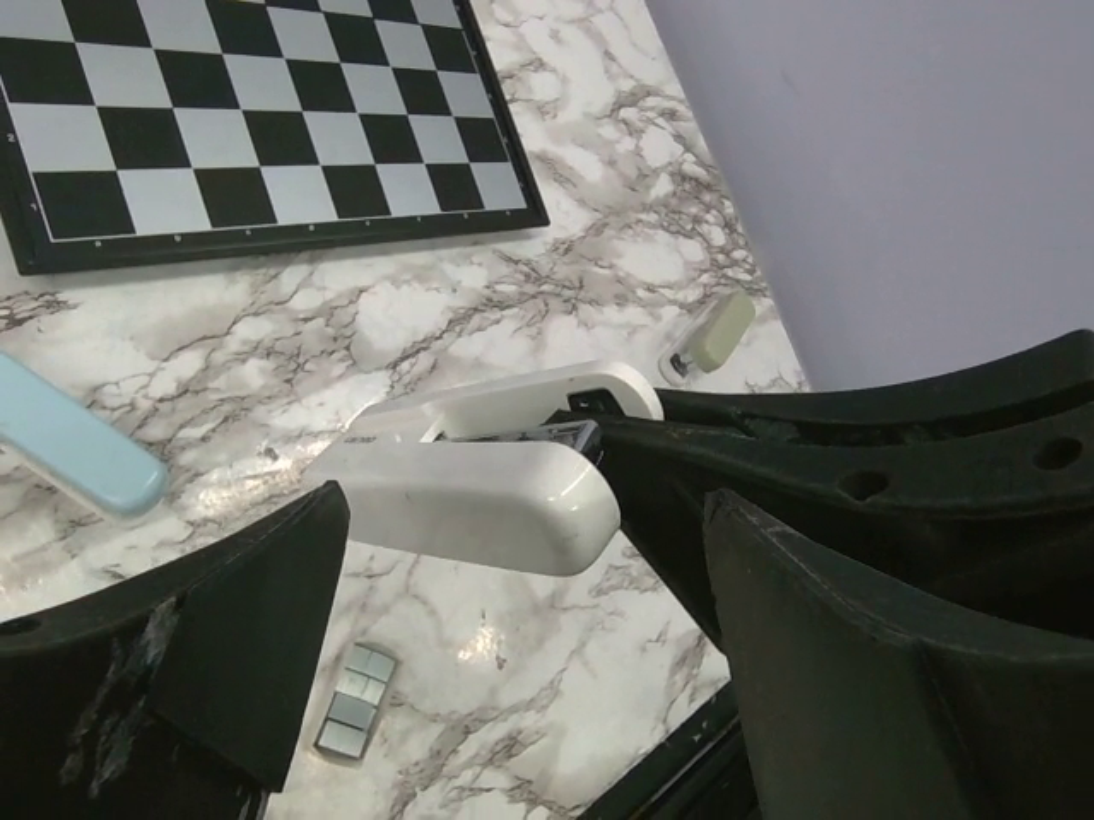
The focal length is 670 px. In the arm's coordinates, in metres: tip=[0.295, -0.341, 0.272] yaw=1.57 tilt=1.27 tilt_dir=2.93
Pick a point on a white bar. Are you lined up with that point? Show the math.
White bar: at (470, 504)
Where the gripper would land, going straight down: (522, 502)
Gap right in the image ≈ -0.008 m
Gap up in the image ≈ 0.000 m
Image right, in the arm's axes = (cos(yaw), sin(yaw)) = (cos(1.57), sin(1.57)) = (0.001, 1.000)
Image up, in the arm's axes = (-sin(yaw), cos(yaw)) = (-1.000, 0.001)
Move = gap right × image right + gap up × image up = -0.008 × (0.001, 1.000) + 0.000 × (-1.000, 0.001) = (0.000, -0.008) m
Target = tip + move = (0.295, -0.341) + (0.000, -0.008) = (0.295, -0.349) m
Distance to move = √(0.000² + (-0.008)²) = 0.008 m
Lined up (within 0.02 m)? 0.008 < 0.02, so yes
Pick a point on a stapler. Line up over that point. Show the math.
Stapler: at (69, 453)
Where the gripper would land, going straight down: (522, 502)
Gap right in the image ≈ -0.095 m
Gap up in the image ≈ 0.045 m
Image right, in the arm's axes = (cos(yaw), sin(yaw)) = (cos(1.57), sin(1.57)) = (0.001, 1.000)
Image up, in the arm's axes = (-sin(yaw), cos(yaw)) = (-1.000, 0.001)
Move = gap right × image right + gap up × image up = -0.095 × (0.001, 1.000) + 0.045 × (-1.000, 0.001) = (-0.045, -0.095) m
Target = tip + move = (0.295, -0.341) + (-0.045, -0.095) = (0.250, -0.436) m
Distance to move = √((-0.045)² + (-0.095)²) = 0.105 m
Lined up already (within 0.02 m)? 0.105 ≥ 0.02, so no
